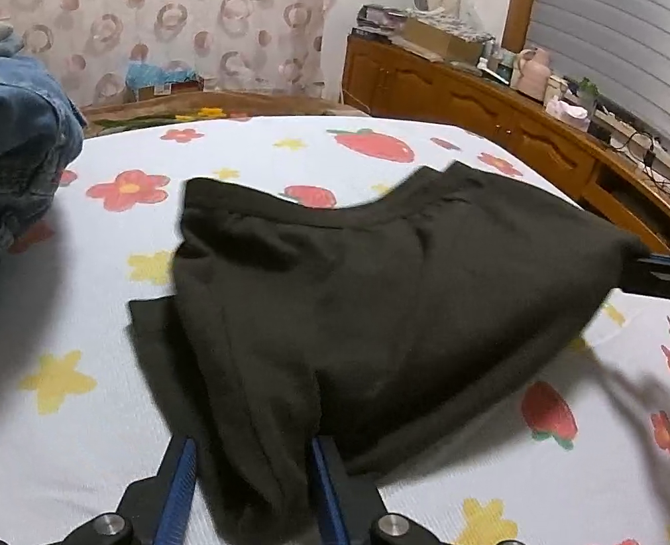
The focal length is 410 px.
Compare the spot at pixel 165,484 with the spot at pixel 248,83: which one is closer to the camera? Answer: The spot at pixel 165,484.
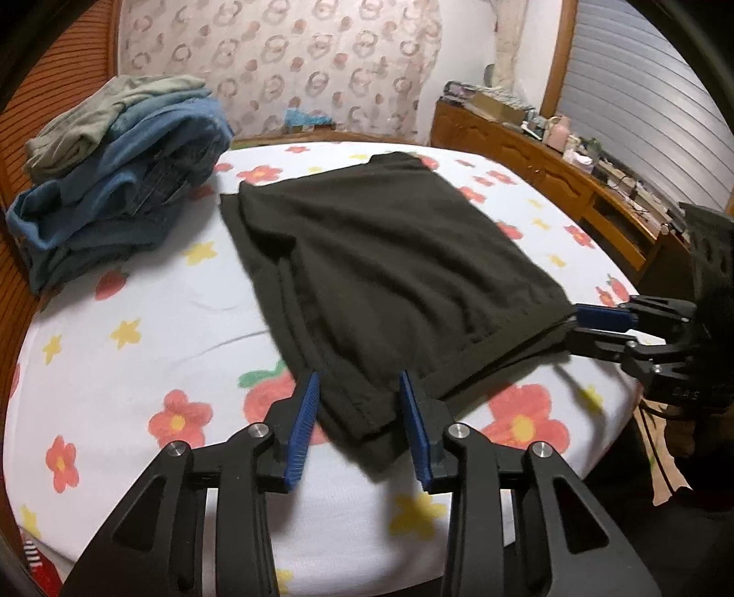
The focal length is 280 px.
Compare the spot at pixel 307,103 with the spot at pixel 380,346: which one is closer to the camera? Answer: The spot at pixel 380,346.
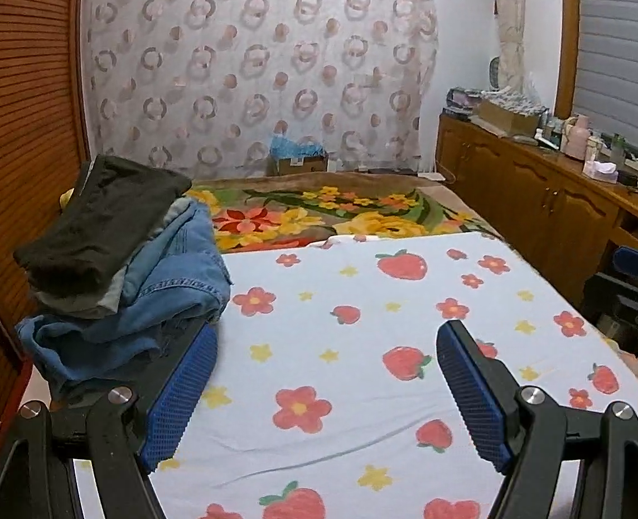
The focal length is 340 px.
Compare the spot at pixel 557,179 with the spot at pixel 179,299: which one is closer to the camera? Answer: The spot at pixel 179,299.
